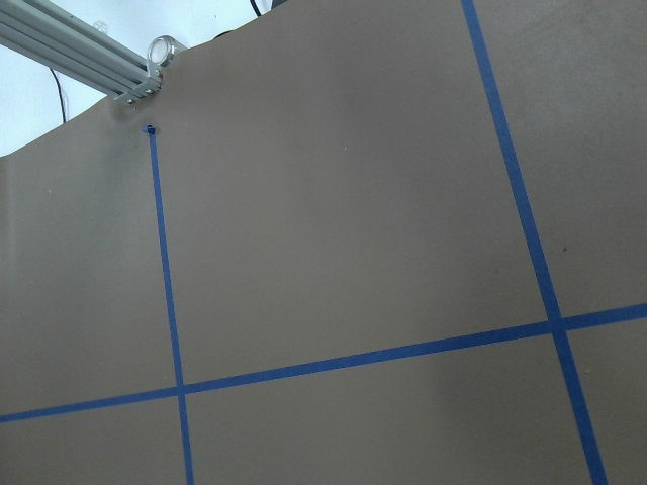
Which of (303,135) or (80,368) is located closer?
(303,135)

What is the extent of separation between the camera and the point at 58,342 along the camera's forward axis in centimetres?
63.1

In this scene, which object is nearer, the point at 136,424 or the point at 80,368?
the point at 136,424

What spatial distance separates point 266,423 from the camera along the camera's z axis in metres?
0.473

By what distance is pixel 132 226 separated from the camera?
0.594m

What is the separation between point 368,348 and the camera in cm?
43.4

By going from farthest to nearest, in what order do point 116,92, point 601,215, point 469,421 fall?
point 116,92, point 469,421, point 601,215

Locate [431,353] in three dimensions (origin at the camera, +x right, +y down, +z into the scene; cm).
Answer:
(9.3, 9.8, 40.8)

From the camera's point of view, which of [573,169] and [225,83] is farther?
[225,83]

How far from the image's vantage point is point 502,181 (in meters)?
0.399

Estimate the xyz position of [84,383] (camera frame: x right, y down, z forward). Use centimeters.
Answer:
(-30.8, 18.3, 59.9)

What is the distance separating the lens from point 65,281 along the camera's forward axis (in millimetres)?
641

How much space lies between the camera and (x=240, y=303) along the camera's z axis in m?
0.505

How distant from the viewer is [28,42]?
0.477 m

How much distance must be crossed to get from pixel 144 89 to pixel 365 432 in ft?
1.583

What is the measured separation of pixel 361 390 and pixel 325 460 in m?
0.076

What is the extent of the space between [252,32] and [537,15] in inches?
12.11

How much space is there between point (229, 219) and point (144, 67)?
0.755 feet

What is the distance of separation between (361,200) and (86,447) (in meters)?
0.464

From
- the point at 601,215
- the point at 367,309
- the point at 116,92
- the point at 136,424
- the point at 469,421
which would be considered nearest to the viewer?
the point at 601,215

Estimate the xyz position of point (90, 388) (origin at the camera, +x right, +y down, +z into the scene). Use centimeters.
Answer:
(-29.7, 18.7, 59.2)

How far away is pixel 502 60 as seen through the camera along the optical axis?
412 millimetres

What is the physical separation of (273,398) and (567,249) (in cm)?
30.6
